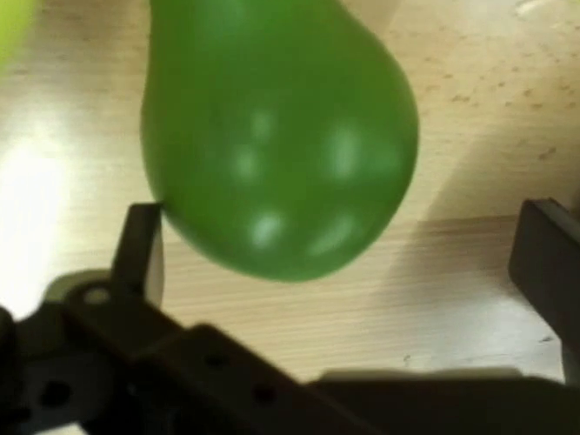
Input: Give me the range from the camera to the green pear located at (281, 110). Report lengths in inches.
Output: about 4.8 in
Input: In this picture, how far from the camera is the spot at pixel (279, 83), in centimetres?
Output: about 12.2 cm
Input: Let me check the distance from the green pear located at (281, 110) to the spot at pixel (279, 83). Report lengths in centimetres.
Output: about 0.5 cm
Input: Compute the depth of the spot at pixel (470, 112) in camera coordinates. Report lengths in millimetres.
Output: about 196 mm
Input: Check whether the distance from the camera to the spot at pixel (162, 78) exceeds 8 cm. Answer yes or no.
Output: yes
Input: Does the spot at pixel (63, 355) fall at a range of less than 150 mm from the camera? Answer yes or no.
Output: yes
